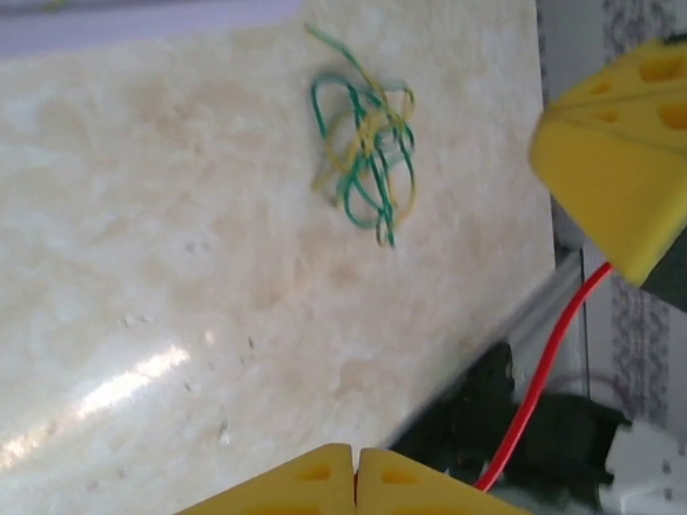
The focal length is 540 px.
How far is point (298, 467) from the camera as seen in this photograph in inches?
3.21

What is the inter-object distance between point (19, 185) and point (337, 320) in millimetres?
217

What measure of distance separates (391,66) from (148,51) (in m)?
0.190

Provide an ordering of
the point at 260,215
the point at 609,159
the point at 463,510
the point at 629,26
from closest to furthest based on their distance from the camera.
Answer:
the point at 463,510
the point at 609,159
the point at 260,215
the point at 629,26

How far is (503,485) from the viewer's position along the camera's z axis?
448 mm

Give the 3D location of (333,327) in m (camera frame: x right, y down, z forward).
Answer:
(-0.007, 0.050, 0.385)

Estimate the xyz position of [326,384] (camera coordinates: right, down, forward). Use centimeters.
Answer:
(-1.2, 9.1, 38.5)

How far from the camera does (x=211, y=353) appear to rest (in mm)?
313

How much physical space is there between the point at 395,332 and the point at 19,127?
0.296 m

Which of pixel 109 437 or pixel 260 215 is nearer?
pixel 109 437

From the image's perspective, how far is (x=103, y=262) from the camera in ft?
0.868

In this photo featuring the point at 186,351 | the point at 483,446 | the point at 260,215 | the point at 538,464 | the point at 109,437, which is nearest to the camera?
the point at 109,437

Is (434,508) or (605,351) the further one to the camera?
(605,351)

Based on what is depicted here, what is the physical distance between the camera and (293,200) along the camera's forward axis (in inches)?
13.67

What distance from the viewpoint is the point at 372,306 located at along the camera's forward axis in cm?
41.2

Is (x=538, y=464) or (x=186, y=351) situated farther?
(x=538, y=464)

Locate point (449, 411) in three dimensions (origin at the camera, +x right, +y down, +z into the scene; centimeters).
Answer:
(9.8, 14.1, 49.1)

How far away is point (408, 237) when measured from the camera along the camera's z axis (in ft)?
1.429

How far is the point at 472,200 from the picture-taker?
0.500m

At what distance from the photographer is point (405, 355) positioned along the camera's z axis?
1.476ft

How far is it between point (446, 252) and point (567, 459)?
0.630 feet

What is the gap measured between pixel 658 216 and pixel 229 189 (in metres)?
0.244

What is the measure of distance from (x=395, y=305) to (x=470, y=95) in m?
0.199
